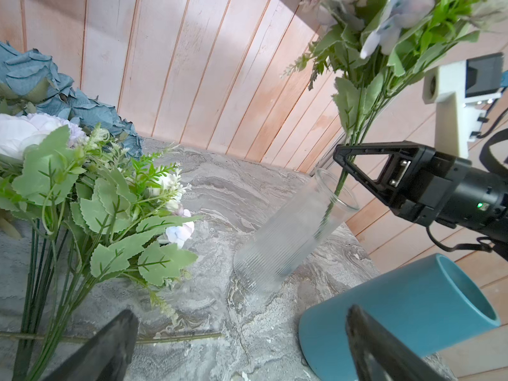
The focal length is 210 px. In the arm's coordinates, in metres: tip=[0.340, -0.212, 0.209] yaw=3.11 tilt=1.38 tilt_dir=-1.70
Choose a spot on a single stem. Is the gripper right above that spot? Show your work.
Single stem: at (172, 339)
Spot straight below the gripper: below the image
Error right in the image ≈ 0.015 m
Error up in the image ≈ 0.056 m
Image right, in the arm's axes = (cos(yaw), sin(yaw)) = (cos(3.11), sin(3.11)) = (-1.000, 0.032)
Image up, in the arm's axes = (-sin(yaw), cos(yaw)) = (-0.032, -1.000)
Move = error right · image right + error up · image up = 0.015 · (-1.000, 0.032) + 0.056 · (-0.032, -1.000) = (-0.017, -0.056) m
New position = tip + move = (0.340, -0.212) + (-0.017, -0.056) = (0.323, -0.268) m
Distance to move = √((-0.017)² + (-0.056)²) = 0.059 m
Lined up (within 0.02 m)? 0.059 ≥ 0.02, so no
